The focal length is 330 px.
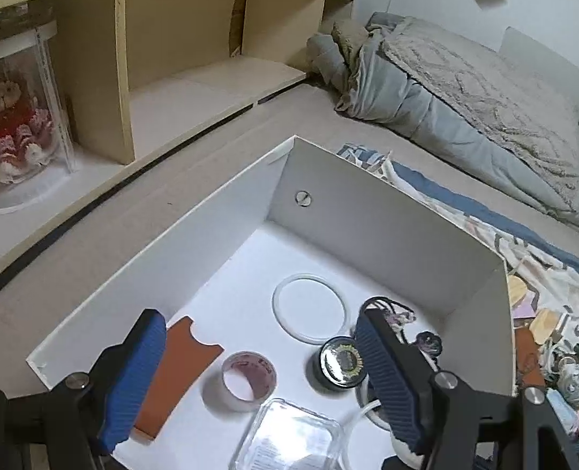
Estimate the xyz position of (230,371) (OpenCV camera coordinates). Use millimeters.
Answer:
(-45, 108, 242)

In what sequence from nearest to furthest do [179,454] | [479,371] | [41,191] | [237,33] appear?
[179,454], [479,371], [41,191], [237,33]

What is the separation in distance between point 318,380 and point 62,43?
500 mm

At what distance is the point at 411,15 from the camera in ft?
2.994

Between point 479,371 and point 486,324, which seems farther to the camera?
point 486,324

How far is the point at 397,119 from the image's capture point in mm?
721

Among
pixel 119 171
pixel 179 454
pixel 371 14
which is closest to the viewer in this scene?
pixel 179 454

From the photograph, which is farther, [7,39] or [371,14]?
[371,14]

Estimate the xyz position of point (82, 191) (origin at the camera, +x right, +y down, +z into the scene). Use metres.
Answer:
(-0.257, -0.054, 0.350)

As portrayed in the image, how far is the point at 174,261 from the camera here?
21.2cm

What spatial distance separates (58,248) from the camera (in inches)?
12.38

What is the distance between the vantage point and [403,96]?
0.687 m

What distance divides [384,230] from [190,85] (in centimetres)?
55.6

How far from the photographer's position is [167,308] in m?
0.239

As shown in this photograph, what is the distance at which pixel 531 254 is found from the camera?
462mm

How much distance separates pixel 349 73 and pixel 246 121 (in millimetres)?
355

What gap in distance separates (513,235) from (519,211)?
0.214 metres

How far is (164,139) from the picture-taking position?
463 millimetres

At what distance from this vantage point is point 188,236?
0.705ft

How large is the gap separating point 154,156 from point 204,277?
0.813ft

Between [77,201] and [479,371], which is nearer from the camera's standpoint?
[479,371]

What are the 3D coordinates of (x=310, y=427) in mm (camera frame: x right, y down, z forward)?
(20, 152, 228)

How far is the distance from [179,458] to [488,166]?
817 millimetres
